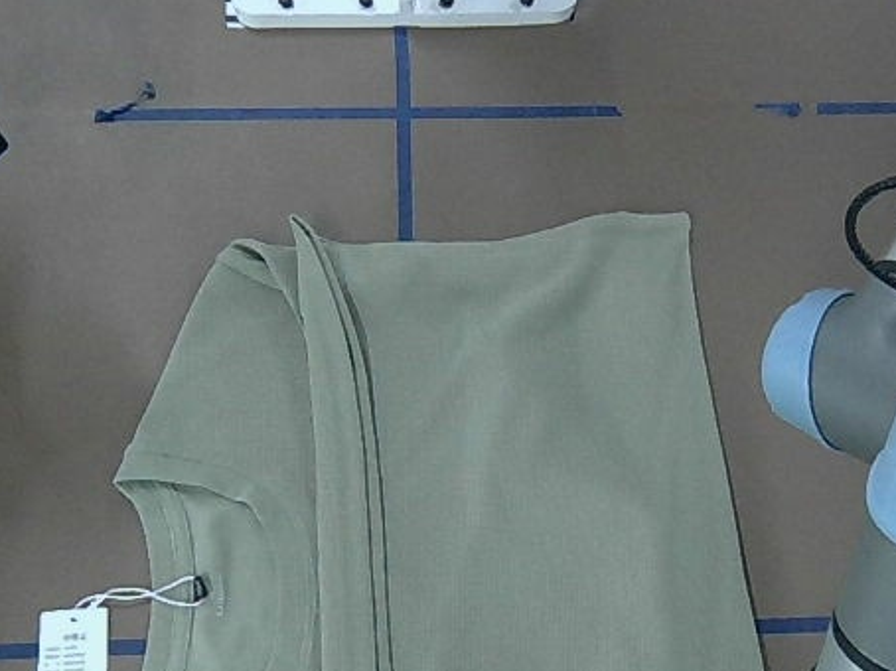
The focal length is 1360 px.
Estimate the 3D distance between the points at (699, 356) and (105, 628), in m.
0.420
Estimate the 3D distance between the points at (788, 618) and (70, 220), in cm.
55.7
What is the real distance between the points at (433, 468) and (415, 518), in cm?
3.6
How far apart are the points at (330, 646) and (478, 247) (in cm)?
29.7
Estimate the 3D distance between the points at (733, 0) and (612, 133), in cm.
16.2
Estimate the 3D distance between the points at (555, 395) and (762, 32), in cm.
37.1
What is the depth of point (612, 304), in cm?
92.5
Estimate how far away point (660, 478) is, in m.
0.869
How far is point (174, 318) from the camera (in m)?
0.918
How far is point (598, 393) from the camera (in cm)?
89.1
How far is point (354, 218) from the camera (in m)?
0.959
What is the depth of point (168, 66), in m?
1.009
